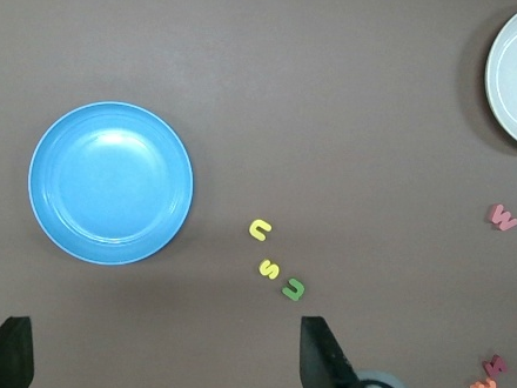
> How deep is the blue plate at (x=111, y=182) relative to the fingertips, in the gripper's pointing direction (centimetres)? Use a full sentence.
The fingertips would draw even with the blue plate at (x=111, y=182) after a forward move of 40.6cm.
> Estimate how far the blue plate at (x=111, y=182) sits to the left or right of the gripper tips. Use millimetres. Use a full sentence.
Relative to the jaws, the side-to-side position of the blue plate at (x=111, y=182) is 97mm to the left.
